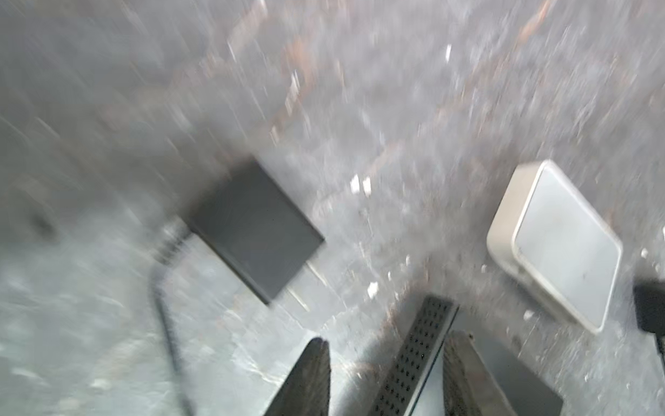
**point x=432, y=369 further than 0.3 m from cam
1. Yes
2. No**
2

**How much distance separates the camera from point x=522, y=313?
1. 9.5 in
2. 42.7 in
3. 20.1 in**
1

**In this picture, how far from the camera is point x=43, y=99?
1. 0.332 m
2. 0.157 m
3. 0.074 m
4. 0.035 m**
2

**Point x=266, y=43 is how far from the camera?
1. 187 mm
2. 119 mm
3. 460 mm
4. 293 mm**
1

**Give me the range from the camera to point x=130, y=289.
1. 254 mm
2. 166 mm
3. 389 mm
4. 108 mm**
2

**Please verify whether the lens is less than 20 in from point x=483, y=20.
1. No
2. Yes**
2

